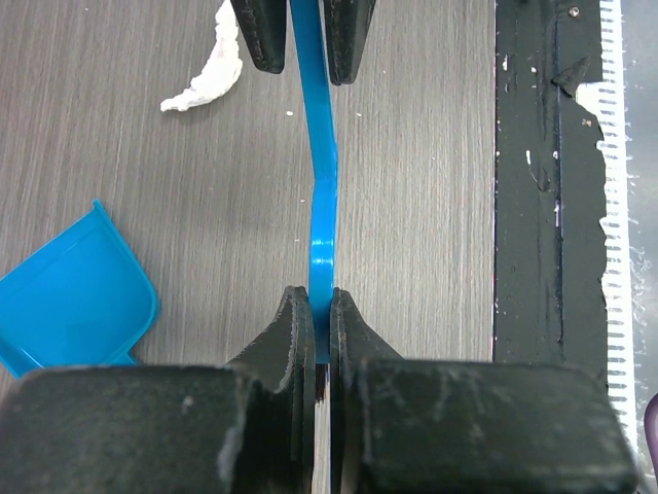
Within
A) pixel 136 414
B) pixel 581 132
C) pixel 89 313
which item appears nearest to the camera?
pixel 136 414

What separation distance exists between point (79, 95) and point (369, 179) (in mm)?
260

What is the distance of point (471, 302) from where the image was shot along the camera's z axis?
1.144ft

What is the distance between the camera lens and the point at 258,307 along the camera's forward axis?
1.090 feet

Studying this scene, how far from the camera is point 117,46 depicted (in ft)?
1.154

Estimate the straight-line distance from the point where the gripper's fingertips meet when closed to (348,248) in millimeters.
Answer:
198

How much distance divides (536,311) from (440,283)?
0.089 metres

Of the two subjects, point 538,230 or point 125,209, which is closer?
point 125,209

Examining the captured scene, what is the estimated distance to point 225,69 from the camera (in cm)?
34.4

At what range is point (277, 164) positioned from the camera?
35.0 centimetres

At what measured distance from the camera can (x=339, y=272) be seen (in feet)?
1.122

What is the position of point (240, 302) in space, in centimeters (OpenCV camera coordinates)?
(-7.4, 4.3, 33.1)

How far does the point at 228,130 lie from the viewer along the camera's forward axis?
0.351 meters

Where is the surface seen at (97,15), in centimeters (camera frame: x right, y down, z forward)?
(-20.7, -20.7, 35.4)

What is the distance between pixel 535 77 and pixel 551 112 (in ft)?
0.124

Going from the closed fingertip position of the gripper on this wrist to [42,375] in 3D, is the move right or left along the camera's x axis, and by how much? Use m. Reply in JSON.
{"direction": "left", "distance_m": 0.021}

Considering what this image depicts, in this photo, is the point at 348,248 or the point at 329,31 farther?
the point at 348,248

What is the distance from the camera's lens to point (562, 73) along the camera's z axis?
15.19 inches

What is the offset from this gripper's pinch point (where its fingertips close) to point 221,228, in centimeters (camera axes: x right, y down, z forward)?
(-8.7, -3.5, 18.9)

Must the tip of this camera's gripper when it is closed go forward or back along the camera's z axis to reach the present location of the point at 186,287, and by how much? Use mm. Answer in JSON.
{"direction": "forward", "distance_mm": 180}

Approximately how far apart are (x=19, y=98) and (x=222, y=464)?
0.425 m

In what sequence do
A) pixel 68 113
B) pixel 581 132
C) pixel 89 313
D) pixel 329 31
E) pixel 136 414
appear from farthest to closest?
pixel 581 132 > pixel 68 113 > pixel 89 313 > pixel 329 31 > pixel 136 414

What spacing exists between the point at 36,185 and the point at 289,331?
0.335m

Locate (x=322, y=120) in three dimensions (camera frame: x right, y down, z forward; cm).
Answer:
(-0.3, -4.3, 13.6)

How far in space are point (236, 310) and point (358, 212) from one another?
131mm

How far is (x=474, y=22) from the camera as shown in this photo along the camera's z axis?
388 millimetres
